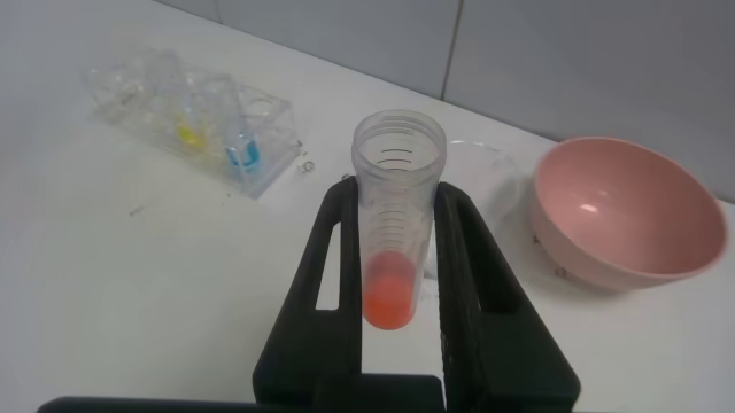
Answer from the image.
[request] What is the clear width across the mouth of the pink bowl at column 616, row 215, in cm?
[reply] 14.3 cm
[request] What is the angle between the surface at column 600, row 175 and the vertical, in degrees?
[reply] 31°
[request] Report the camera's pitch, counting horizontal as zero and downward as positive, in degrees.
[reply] 52°
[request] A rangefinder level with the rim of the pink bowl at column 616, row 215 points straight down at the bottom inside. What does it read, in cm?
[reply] 6.1 cm
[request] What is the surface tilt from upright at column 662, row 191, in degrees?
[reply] 25°
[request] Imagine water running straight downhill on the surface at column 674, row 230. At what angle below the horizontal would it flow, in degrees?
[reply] 62°
